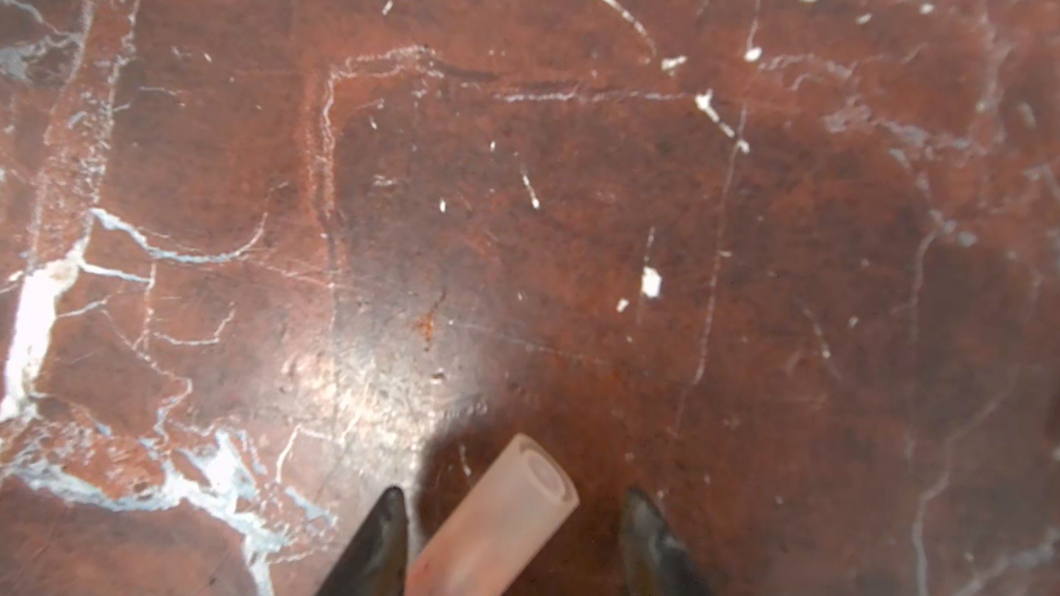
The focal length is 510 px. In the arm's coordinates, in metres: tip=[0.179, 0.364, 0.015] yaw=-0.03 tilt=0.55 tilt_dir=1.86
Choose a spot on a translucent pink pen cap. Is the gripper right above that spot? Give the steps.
Translucent pink pen cap: at (489, 546)
Where the gripper would land: (500, 512)
Gap right in the picture ≈ -0.002 m
Gap up in the picture ≈ -0.003 m
Picture right, in the arm's axes = (cos(yaw), sin(yaw)) = (cos(-0.03), sin(-0.03)) = (1.000, -0.030)
Picture up, in the arm's axes = (-sin(yaw), cos(yaw)) = (0.030, 1.000)
Move = gap right × picture right + gap up × picture up = -0.002 × (1.000, -0.030) + (-0.003) × (0.030, 1.000) = (-0.002, -0.003) m
Target = tip + move = (0.179, 0.364) + (-0.002, -0.003) = (0.177, 0.361) m
Distance to move = √((-0.002)² + (-0.003)²) = 0.004 m
Lined up (within 0.02 m)? 0.004 < 0.02, so yes
